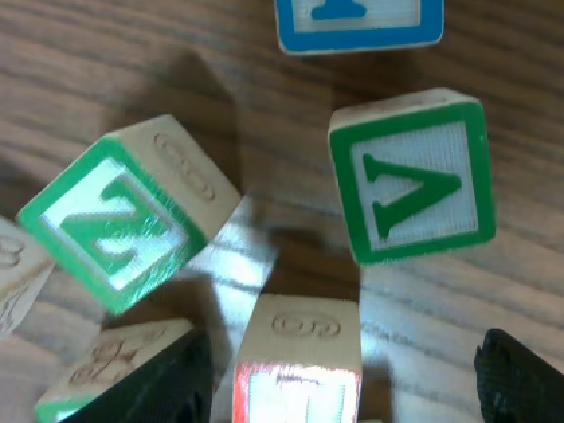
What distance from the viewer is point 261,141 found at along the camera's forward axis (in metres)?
0.116

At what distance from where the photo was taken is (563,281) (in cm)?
11.7

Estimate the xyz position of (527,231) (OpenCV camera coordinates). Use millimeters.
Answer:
(68, 6, 114)

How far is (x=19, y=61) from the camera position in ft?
0.387

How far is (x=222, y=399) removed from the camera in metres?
0.145

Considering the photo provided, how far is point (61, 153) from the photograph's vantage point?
0.125 meters

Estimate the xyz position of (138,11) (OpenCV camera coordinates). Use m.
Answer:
(-0.034, -0.049, 0.110)

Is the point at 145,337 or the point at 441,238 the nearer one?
the point at 441,238

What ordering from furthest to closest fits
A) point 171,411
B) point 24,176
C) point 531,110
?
point 24,176 → point 531,110 → point 171,411

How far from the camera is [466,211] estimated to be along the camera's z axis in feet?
0.274

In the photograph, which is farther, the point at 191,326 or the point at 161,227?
the point at 191,326

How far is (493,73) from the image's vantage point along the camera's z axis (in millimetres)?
102

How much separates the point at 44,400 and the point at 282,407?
5.7 centimetres

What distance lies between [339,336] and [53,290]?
8.7 centimetres

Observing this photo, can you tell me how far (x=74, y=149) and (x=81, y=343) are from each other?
2.40 inches

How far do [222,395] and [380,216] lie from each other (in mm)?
91

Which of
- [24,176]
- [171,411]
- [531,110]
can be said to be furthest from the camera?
[24,176]

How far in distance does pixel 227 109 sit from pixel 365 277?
6.0 centimetres

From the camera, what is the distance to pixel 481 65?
102 millimetres

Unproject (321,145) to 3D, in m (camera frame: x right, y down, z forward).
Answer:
(0.011, -0.017, 0.114)

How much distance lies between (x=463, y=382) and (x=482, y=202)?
0.252ft

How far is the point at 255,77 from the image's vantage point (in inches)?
4.36

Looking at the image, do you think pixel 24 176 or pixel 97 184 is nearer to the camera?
pixel 97 184
